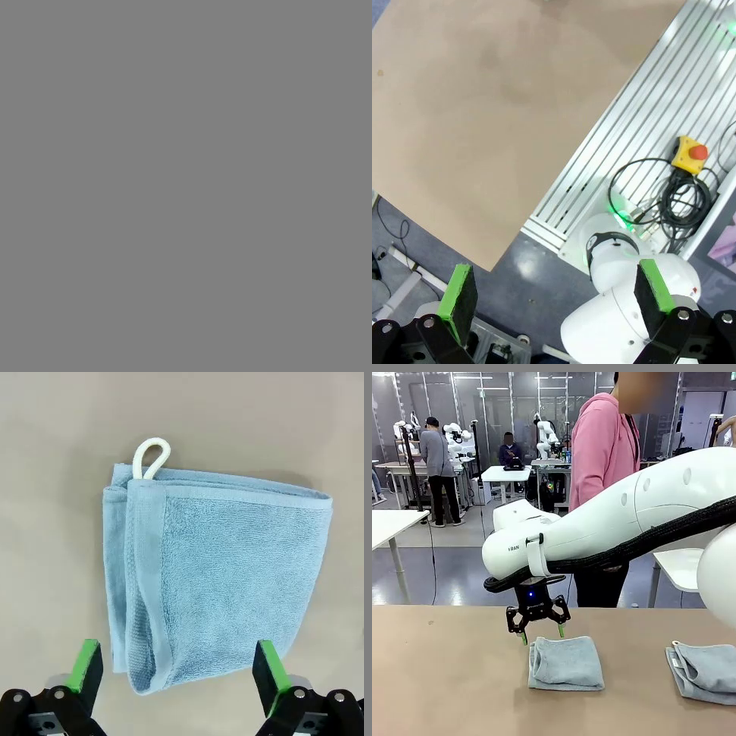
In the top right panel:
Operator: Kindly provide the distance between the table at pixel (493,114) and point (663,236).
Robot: 21.9 inches
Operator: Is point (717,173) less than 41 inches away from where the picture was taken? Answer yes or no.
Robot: yes
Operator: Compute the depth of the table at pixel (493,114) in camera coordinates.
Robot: 23.4 inches
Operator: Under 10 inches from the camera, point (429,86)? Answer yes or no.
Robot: no
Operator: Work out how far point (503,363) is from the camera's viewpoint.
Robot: 56.7 inches
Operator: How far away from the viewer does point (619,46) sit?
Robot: 21.9 inches
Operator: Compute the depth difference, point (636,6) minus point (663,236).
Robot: -9.3 inches
